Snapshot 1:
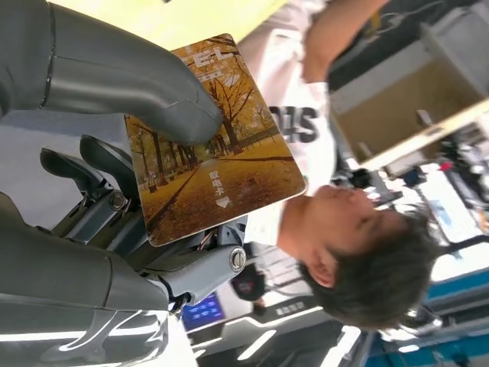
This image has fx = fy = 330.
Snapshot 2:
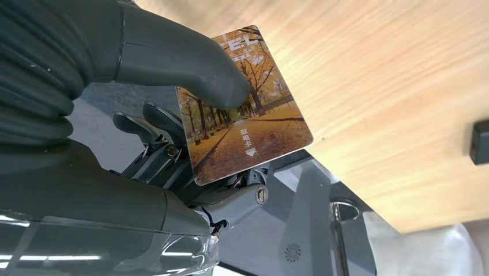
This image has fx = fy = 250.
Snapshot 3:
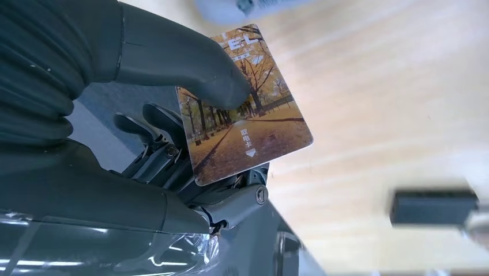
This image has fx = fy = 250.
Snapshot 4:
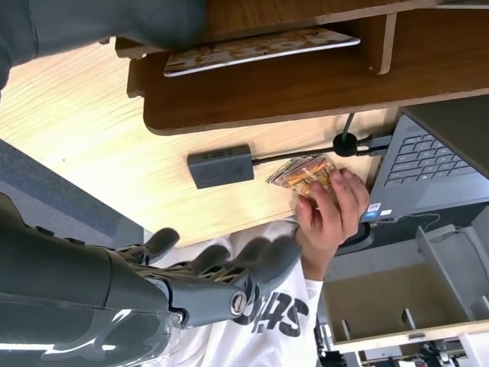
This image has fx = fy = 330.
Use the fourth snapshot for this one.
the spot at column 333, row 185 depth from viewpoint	0.44 m
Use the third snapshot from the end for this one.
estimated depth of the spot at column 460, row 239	0.36 m
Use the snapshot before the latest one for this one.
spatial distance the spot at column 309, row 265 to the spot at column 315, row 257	0.05 m
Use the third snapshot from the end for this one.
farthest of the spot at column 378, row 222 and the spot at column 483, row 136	the spot at column 378, row 222
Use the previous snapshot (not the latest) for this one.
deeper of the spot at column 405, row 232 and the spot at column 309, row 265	the spot at column 309, row 265
